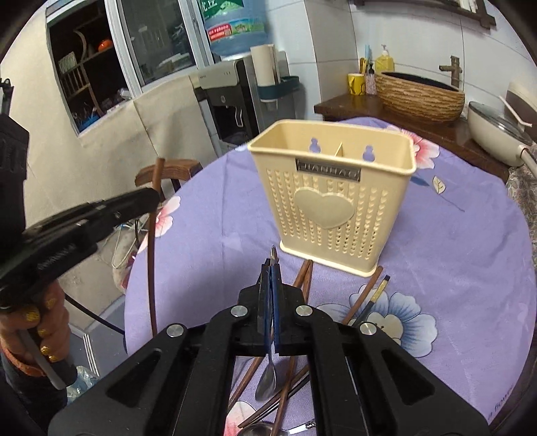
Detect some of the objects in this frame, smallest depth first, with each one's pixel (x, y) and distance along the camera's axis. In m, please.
cream plastic utensil basket: [335, 192]; 0.163 m
black paintbrush: [362, 317]; 0.188 m
brown wooden chair: [175, 170]; 0.532 m
paper towel roll: [263, 56]; 0.576 m
yellow soap bottle: [385, 62]; 0.664 m
yellow cup: [356, 82]; 0.773 m

